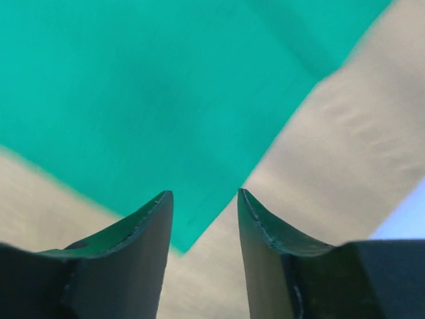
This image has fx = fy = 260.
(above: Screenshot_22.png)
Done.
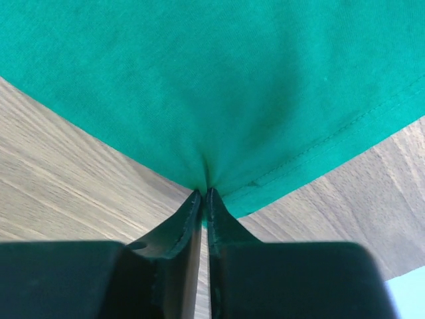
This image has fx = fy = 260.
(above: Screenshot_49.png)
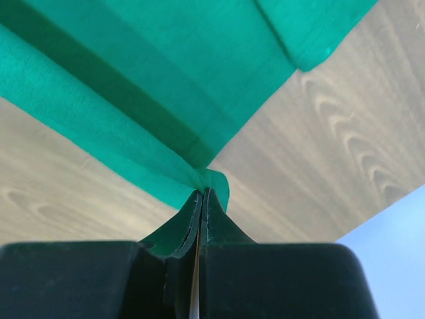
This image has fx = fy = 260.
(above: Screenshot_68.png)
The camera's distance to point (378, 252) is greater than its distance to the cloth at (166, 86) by 9.4 cm.
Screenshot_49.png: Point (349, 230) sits 18.8 cm from the camera.
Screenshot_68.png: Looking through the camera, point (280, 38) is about 16.2 cm away.
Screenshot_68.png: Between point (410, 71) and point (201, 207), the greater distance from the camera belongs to point (410, 71).
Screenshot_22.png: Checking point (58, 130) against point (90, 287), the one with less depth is point (90, 287).
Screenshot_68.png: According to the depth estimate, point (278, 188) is 23.0 cm from the camera.
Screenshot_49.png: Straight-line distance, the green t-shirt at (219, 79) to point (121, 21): 4.4 cm.
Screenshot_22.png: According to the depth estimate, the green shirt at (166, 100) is 24.3 cm from the camera.
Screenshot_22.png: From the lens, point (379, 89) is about 25.5 cm away.
